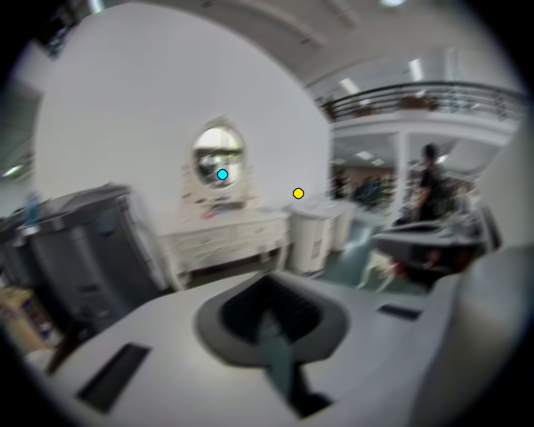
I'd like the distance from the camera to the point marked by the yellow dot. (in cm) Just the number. 165
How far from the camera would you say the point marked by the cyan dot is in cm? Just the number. 111
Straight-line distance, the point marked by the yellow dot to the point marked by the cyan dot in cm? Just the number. 101
